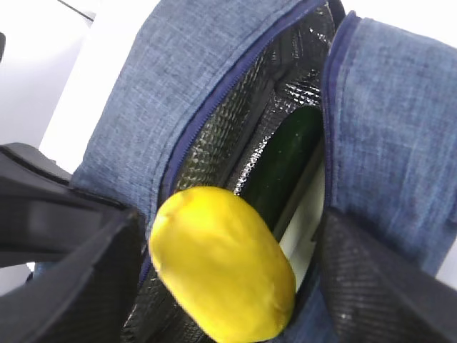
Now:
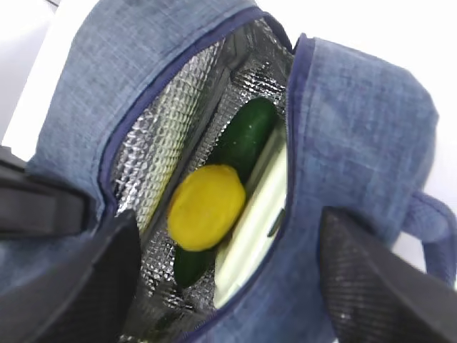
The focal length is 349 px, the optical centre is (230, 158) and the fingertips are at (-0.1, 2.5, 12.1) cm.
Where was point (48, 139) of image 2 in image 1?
[103, 143]
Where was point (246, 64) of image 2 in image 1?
[291, 73]
